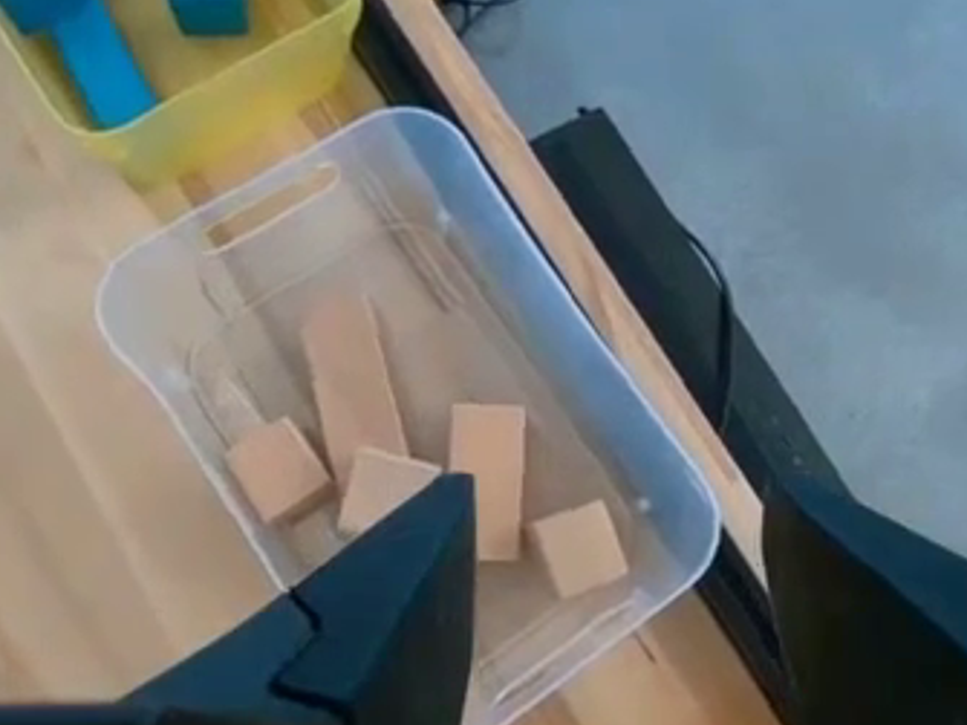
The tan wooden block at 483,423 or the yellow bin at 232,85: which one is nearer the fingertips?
The tan wooden block.
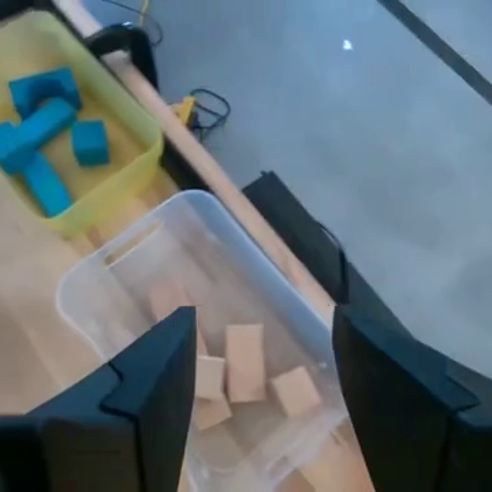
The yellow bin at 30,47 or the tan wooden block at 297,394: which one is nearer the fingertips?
The tan wooden block.
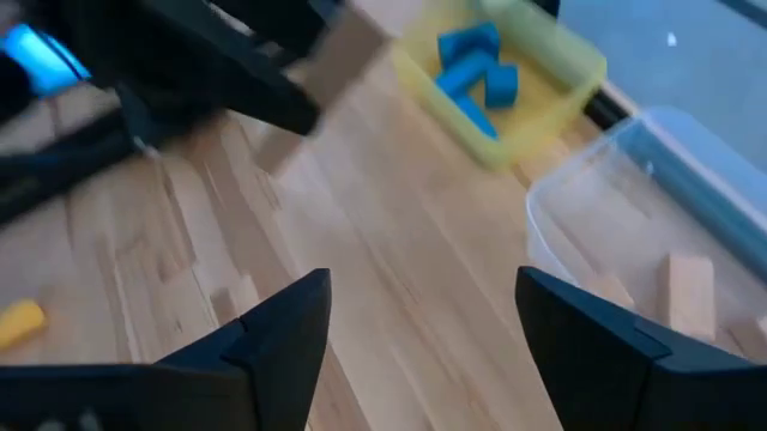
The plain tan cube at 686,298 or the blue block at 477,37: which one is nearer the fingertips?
The plain tan cube.
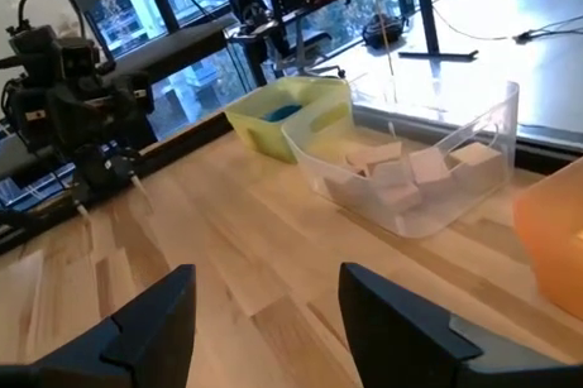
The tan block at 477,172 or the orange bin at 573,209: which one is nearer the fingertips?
The orange bin.
